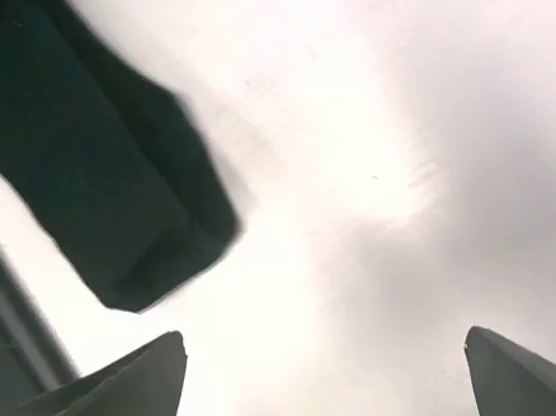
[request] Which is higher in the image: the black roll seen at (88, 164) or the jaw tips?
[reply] The black roll seen at (88, 164).
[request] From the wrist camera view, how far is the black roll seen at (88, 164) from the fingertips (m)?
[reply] Roughly 0.258 meters.
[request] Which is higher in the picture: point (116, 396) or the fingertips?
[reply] The fingertips.
